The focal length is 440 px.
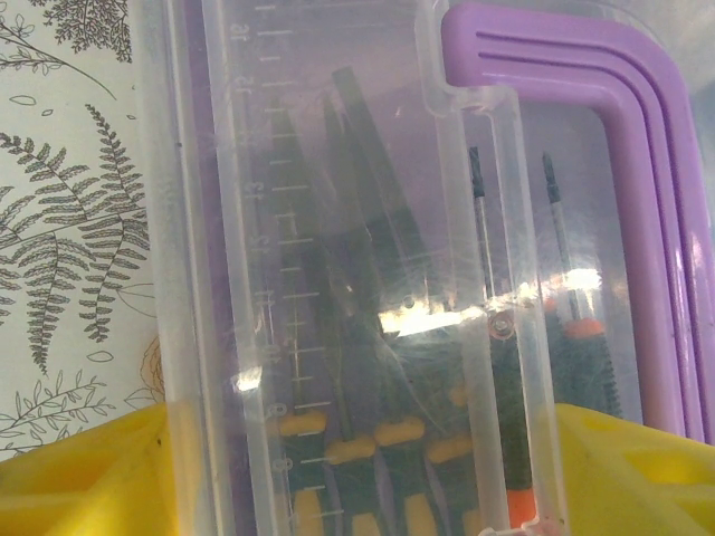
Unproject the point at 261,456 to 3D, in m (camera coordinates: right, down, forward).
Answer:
(-0.028, 0.053, 0.121)

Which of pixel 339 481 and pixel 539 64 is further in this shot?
pixel 339 481

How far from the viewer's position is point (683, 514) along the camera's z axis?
5.4 cm

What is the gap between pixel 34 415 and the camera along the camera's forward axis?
0.17 metres

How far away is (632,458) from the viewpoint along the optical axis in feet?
0.22

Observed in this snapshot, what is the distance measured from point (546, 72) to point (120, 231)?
17.1 cm

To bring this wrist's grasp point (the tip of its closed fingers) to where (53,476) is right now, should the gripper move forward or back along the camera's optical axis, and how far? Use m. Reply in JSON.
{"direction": "back", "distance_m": 0.030}

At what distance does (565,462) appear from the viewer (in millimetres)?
74

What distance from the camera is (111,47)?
187mm

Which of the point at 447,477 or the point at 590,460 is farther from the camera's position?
the point at 447,477

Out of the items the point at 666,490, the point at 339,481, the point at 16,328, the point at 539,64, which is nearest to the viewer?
the point at 666,490

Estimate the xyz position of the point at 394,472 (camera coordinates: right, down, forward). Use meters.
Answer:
(0.010, 0.059, 0.125)

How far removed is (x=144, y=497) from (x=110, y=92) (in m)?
0.18

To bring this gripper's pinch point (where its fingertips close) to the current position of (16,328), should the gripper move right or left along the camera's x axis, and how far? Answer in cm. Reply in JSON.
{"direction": "left", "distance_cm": 13.8}

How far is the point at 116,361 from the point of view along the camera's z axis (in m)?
0.18

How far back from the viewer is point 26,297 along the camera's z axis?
17.2 centimetres

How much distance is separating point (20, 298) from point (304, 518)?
142 mm

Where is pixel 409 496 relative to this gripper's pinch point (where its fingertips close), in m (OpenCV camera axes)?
(0.012, 0.032, 0.032)

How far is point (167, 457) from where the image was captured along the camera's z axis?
0.244 ft

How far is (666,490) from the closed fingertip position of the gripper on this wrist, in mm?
53

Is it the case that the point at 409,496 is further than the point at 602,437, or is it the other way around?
the point at 409,496

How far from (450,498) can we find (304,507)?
43mm

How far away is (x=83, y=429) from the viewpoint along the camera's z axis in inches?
6.90

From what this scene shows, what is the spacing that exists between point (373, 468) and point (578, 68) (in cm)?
11.8

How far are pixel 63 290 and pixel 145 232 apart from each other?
39 mm

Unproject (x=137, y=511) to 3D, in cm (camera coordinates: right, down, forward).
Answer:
(-3.0, 3.3, 5.9)

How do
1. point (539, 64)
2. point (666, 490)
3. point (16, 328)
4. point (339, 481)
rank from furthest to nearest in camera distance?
point (16, 328) > point (339, 481) > point (539, 64) > point (666, 490)
